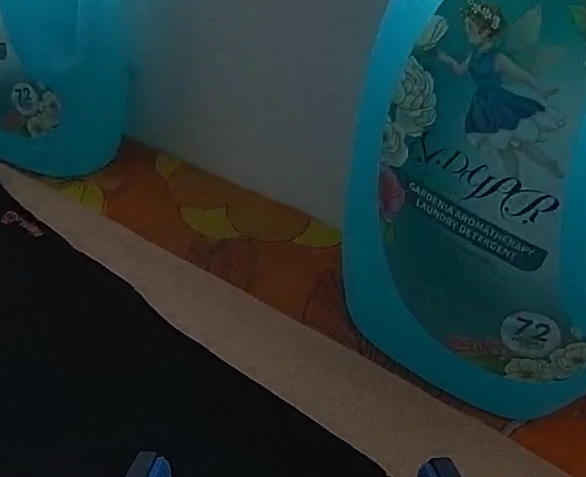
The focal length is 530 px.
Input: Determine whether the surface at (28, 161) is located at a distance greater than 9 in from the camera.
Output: Yes
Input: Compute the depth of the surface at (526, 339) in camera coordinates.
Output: Approximately 0.208 m
